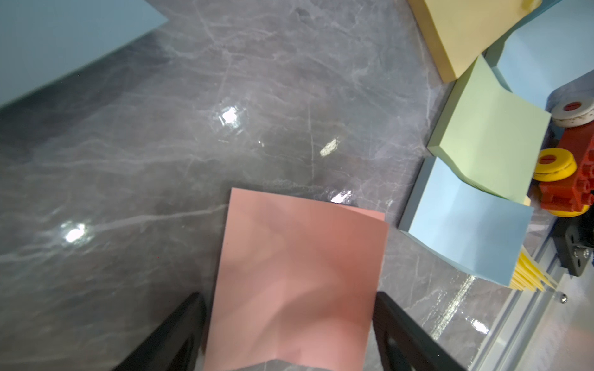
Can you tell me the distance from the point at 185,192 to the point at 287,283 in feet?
0.20

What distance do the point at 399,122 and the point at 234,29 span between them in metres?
0.11

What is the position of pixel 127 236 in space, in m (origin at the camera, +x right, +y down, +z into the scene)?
(-0.069, 0.019, 0.084)

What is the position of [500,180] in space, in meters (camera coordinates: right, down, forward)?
(0.145, -0.003, 0.157)

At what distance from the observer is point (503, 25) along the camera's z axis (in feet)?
0.49

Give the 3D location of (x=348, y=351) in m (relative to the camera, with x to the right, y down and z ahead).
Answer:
(0.024, 0.074, 0.103)

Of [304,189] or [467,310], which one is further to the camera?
[467,310]

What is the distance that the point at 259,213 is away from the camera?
0.10 meters

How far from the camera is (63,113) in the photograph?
0.07m

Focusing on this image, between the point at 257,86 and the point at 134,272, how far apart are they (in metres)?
0.09

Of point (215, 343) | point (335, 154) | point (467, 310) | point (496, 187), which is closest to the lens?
point (215, 343)

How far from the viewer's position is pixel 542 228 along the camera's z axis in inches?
8.97

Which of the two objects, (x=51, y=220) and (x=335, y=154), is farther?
(x=335, y=154)

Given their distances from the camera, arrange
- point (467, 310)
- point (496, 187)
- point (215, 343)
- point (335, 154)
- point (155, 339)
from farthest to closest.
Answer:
1. point (467, 310)
2. point (496, 187)
3. point (335, 154)
4. point (215, 343)
5. point (155, 339)

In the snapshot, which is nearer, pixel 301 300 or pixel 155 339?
pixel 155 339

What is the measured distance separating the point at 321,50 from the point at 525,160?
16.7cm

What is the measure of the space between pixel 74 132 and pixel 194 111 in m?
0.04

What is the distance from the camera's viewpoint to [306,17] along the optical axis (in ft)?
0.36

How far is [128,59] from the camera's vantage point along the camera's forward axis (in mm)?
81

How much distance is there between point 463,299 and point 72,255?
0.824 feet

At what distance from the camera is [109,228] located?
0.08 metres

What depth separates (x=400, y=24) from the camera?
13.6 centimetres

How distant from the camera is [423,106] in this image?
0.489 ft
